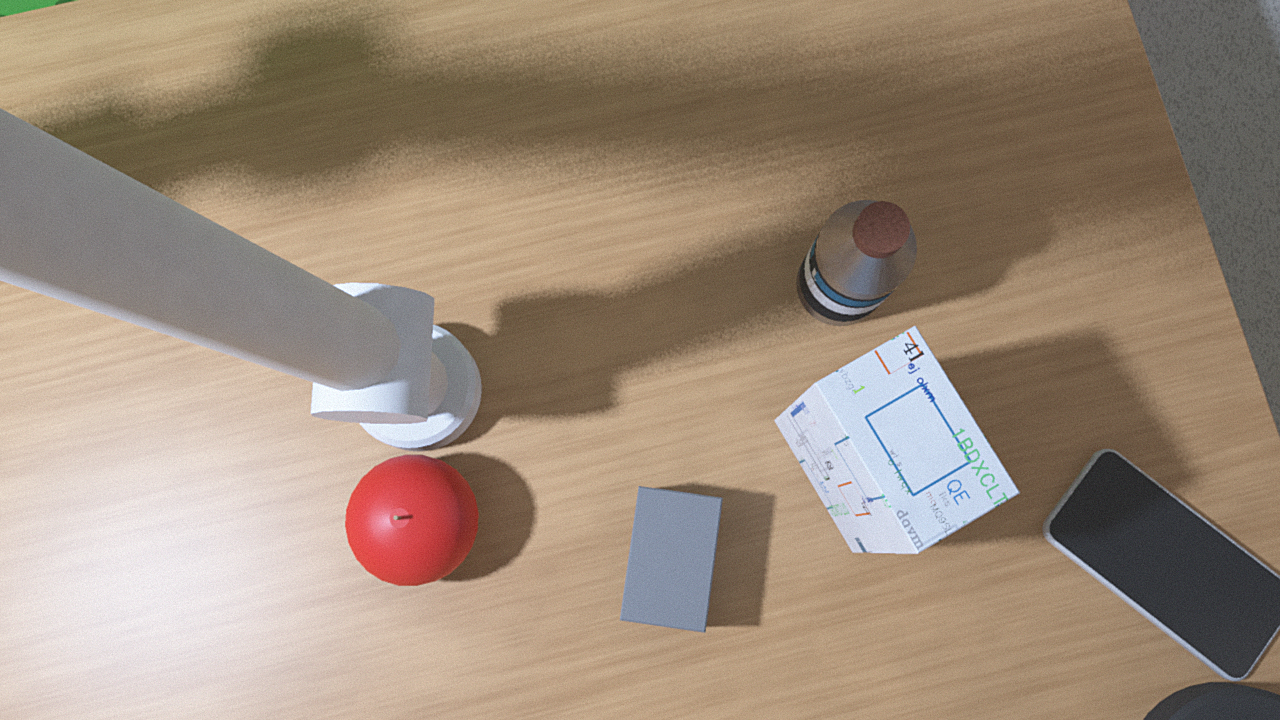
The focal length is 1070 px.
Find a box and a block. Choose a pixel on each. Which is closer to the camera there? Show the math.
Box: pixel (895, 450), depth ≈ 55.0 cm
Block: pixel (671, 559), depth ≈ 65.5 cm
Compare the depths: 55.0 < 65.5
Closer: box
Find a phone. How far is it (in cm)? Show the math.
Position in the image: (1168, 563)
Edges: (1136, 609), (1205, 519)
Apparent span = sqrt((1205 - 1136)^2 + (609 - 519)^2) = 113 px
Actual span ≈ 7.5 cm
Depth = focal length * actual span / apparent span = 1070 * 7.5 / 113 = 71.0 cm
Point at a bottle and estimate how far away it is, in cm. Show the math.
Position in the image: (856, 262)
Edges: (822, 227), (888, 294)
Apparent span = sqrt((888 - 822)^2 + (294 - 227)^2) = 94 px
Actual span ≈ 5.6 cm
Depth = focal length * actual span / apparent span = 1070 * 5.6 / 94 = 63.7 cm
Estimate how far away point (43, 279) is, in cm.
33.3
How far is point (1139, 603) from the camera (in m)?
0.691
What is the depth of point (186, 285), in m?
0.386
